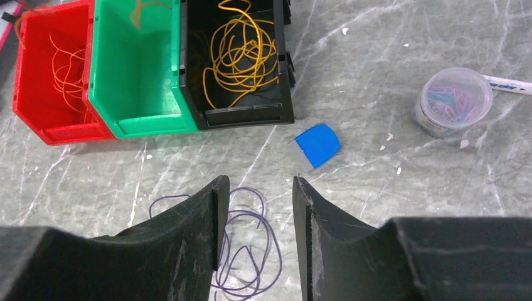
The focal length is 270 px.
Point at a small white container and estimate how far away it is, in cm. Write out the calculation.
Position in the image: (455, 101)
Edges: (429, 79), (473, 123)
Size in the image = sqrt((473 - 429)^2 + (123 - 79)^2) = 62 px
True size: about 5.7 cm
Depth = focal length * true size / size in the image = 270 * 5.7 / 62 = 24.8 cm
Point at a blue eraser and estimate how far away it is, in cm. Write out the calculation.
Position in the image: (315, 145)
Edges: (298, 158), (334, 132)
Size in the image = sqrt((334 - 298)^2 + (158 - 132)^2) = 44 px
True size: about 5.1 cm
Depth = focal length * true size / size in the image = 270 * 5.1 / 44 = 31.3 cm
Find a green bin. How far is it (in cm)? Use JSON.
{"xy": [139, 106], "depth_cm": 39.3}
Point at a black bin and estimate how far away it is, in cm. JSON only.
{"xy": [263, 108], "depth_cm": 31.1}
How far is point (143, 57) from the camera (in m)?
0.408
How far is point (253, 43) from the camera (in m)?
0.368
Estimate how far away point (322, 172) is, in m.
0.330
